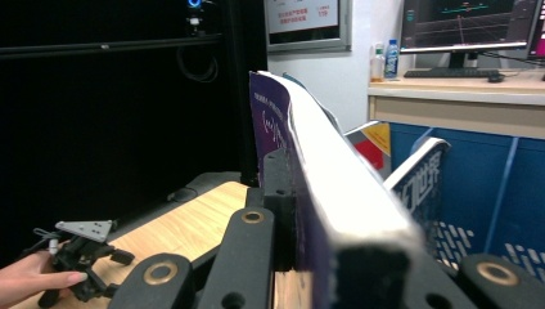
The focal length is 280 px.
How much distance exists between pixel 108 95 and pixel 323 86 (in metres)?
1.172

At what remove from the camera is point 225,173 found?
2.086 meters

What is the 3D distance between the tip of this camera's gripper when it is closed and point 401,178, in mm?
185

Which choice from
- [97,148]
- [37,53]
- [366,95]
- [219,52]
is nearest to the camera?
[37,53]

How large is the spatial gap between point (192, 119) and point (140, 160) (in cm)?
39.2

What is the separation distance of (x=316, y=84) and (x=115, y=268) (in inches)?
57.70

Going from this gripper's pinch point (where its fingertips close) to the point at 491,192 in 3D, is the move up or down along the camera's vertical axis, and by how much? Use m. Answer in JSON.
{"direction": "down", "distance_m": 0.040}

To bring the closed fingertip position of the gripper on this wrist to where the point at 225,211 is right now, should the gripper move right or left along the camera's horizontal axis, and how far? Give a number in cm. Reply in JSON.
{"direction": "left", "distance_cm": 12.6}

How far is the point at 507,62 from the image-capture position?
1.524 m

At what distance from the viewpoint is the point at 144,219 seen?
69.96 inches

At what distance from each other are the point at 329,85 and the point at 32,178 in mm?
1554

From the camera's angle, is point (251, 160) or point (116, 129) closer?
point (116, 129)

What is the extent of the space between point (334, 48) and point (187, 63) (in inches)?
33.56

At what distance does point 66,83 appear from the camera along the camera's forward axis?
1217 millimetres

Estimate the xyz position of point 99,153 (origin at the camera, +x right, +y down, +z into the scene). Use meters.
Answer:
(-0.867, -0.002, 1.399)

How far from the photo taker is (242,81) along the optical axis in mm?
1725

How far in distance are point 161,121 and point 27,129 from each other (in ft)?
1.957

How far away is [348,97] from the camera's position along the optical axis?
5.294ft

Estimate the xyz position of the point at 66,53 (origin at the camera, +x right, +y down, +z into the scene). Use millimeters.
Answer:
(-839, -412, 1130)

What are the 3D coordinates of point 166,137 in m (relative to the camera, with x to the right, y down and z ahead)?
(-0.626, -0.103, 1.662)

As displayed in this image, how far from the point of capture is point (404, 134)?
38.1 centimetres

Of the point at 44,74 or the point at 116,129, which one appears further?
the point at 116,129

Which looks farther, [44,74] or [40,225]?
[40,225]

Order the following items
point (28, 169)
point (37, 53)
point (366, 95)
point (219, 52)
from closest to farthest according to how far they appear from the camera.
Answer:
1. point (37, 53)
2. point (28, 169)
3. point (366, 95)
4. point (219, 52)

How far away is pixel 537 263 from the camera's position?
32.7 cm

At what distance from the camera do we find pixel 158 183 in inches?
67.35

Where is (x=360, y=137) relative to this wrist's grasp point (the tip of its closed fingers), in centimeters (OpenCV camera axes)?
(10.8, -2.9, 25.6)
